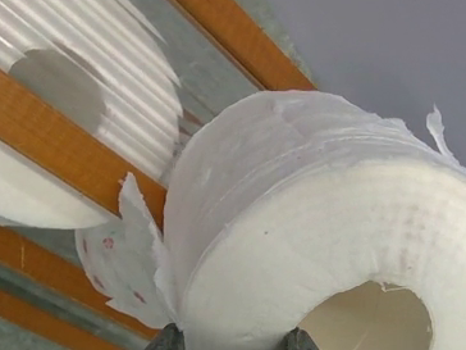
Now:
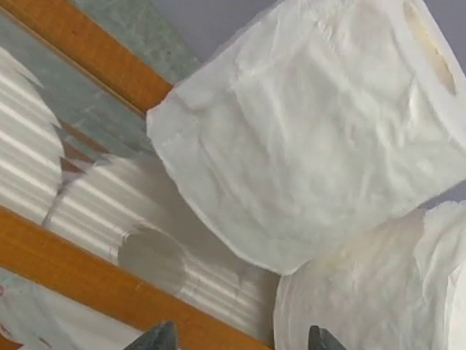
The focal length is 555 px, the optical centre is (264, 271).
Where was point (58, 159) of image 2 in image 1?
[176, 122]
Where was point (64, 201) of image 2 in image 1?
[178, 163]
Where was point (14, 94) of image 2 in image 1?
[145, 57]
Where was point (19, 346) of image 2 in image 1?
[108, 299]
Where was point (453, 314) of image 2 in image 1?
out of view
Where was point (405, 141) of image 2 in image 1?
moved
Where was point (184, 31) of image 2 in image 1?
[280, 8]
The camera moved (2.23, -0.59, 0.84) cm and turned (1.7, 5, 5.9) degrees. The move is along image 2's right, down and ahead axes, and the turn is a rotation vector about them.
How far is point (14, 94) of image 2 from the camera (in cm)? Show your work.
Same point in image 1: (145, 57)
Lens distortion: small
Without the rotation = (145, 57) rotated by (-1.7, -5, -5.9) degrees = (74, 87)
Parallax in x = 74 - 14 = 60 px
Pixels from centre = 74 - 264 = -190 px
Depth = (focal length × move right - pixels from centre × move ahead) / parallax = (555 × 2.23 - (-190) × 0.84) / 60 = (1237.65 - (-159.6)) / 60 = 1397.25 / 60 = 23.3 cm
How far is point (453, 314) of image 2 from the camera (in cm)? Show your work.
Same point in image 1: out of view, so can't triangulate
Depth ≈ 22.3 cm
